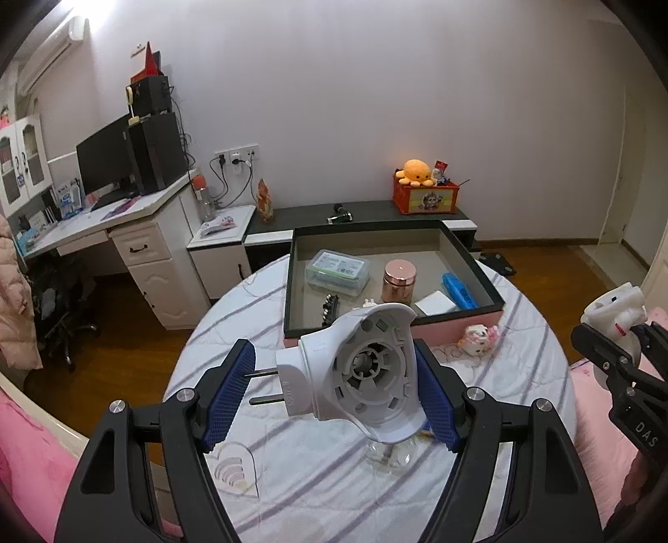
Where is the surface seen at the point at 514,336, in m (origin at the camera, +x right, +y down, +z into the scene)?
(0.267, 0.088, 0.288)

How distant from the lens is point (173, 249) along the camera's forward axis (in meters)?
0.99

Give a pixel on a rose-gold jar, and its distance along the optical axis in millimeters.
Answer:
(399,282), 328 millimeters

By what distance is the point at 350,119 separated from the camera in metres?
1.16

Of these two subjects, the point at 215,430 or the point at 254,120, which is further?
the point at 254,120

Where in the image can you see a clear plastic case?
(338, 272)

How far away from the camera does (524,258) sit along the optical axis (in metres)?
1.57

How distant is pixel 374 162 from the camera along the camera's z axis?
1308mm

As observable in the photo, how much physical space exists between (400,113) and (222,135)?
95.4 cm

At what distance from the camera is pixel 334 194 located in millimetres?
1412

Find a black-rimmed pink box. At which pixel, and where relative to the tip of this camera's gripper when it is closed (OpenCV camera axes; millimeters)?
(376, 226), offset (89, -123, 325)

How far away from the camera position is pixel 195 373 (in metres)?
0.28

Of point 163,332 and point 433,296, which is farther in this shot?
point 163,332

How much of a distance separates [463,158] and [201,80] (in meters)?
1.55

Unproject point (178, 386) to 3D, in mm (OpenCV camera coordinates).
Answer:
(-190, 143, 267)

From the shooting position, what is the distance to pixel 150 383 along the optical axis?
0.97 meters

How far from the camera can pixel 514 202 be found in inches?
57.66

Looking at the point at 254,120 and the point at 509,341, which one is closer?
the point at 509,341

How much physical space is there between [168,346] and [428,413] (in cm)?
145.1

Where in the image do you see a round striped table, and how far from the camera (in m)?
[317, 480], 0.185 m

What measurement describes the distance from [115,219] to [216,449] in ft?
3.53
